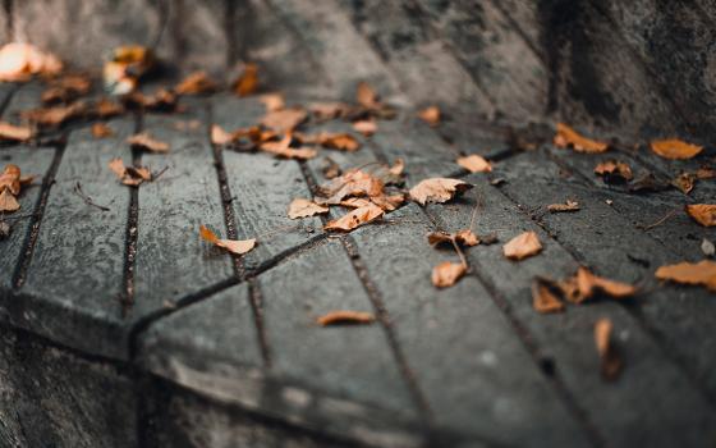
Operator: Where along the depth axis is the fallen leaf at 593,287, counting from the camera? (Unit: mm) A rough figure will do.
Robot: 504 millimetres
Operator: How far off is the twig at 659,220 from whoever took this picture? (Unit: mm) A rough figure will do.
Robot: 603 millimetres
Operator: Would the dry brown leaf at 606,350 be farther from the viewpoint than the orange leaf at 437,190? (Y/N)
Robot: N
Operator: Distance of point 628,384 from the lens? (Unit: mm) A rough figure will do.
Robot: 447 millimetres
